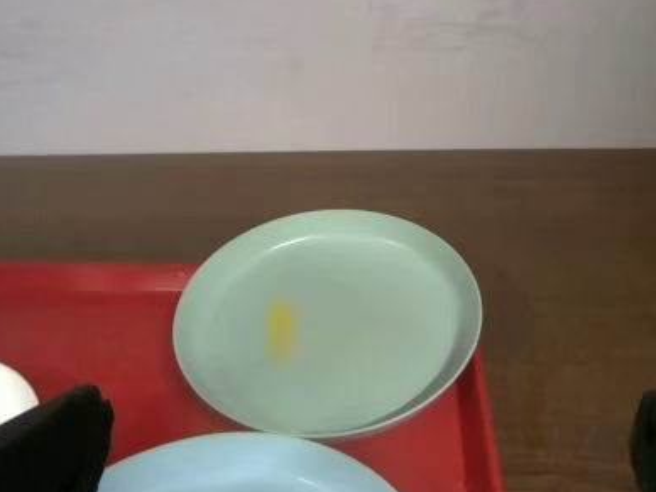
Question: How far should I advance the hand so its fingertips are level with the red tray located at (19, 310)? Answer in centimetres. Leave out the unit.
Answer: 24.6

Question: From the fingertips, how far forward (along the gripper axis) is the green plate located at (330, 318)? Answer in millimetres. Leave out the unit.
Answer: 220

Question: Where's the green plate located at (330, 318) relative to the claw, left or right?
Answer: left

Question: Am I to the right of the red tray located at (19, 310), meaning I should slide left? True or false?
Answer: True.

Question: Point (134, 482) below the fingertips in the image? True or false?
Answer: True.

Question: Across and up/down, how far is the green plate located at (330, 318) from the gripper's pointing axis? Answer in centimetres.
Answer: left by 2.5; down by 13.6

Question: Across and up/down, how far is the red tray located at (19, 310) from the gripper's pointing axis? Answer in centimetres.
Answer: left by 24.6; down by 14.9

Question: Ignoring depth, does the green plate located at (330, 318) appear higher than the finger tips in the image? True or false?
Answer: True.

